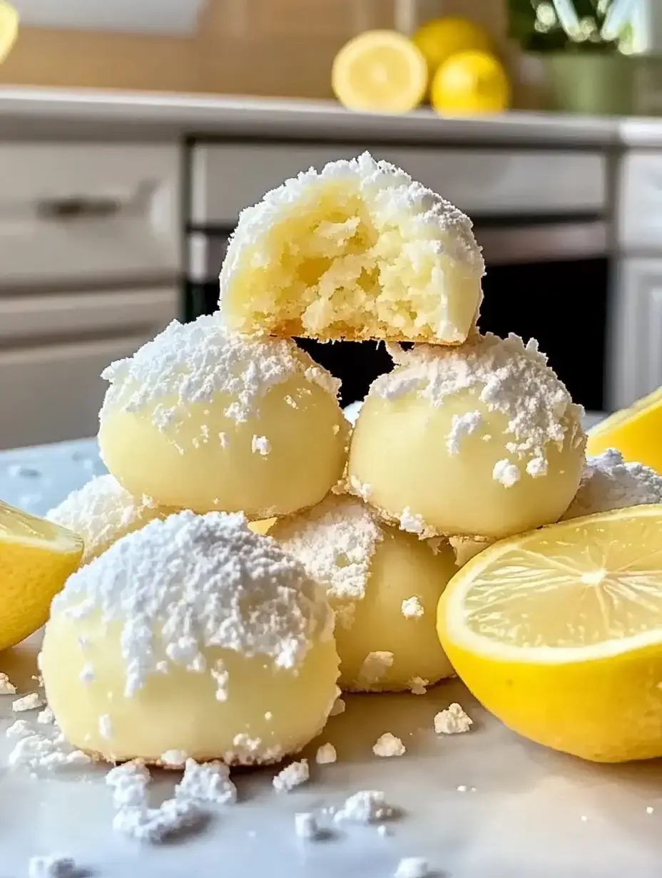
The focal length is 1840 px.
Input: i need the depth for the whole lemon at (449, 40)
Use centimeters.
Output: 125.6cm
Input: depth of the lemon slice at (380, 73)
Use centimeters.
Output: 120.0cm
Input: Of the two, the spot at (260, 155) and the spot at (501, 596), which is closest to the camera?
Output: the spot at (501, 596)
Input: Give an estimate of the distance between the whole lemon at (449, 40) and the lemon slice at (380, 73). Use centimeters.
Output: 8.2cm
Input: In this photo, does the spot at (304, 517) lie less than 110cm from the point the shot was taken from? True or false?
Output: true
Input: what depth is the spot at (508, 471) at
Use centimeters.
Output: 56.9cm
